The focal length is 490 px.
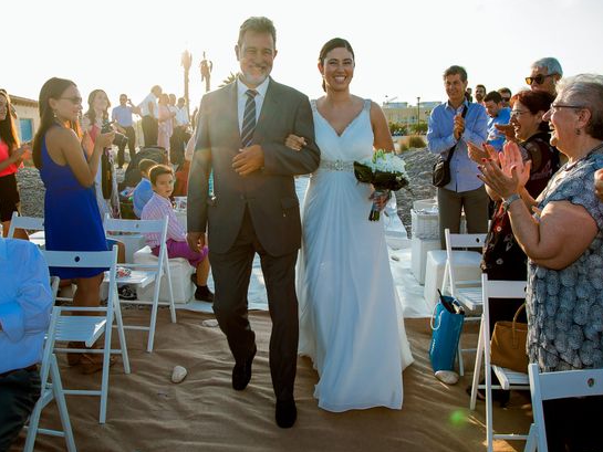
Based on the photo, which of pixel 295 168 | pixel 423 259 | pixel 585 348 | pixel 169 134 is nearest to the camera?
pixel 585 348

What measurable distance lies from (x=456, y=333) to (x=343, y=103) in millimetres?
2149

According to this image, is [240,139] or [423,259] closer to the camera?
[240,139]

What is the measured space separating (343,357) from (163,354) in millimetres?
1985

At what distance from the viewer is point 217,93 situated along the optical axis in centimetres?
350

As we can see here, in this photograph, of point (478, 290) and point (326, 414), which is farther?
point (478, 290)

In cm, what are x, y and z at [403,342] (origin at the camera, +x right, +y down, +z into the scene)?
(89, 102, 426)

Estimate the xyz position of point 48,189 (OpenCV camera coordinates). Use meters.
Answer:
(-2.14, -0.31, 4.09)

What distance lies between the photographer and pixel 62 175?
3.98m

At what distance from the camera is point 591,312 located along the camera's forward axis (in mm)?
2226

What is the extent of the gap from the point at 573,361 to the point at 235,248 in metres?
2.19

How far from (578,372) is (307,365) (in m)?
2.64

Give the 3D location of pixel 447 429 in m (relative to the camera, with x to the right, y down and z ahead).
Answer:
(1.03, 1.43, 3.43)

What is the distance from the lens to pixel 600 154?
2.23 metres

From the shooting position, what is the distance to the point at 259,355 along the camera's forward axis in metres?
4.58

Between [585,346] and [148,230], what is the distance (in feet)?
13.9

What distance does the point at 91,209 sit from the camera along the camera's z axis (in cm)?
418

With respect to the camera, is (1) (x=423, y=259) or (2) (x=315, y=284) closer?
(2) (x=315, y=284)

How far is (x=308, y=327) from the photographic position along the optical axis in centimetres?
427

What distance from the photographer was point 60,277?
4.07m

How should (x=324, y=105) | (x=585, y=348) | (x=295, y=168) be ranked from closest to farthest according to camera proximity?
1. (x=585, y=348)
2. (x=295, y=168)
3. (x=324, y=105)

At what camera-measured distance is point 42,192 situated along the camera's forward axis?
13139mm

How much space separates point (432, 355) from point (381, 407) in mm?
860
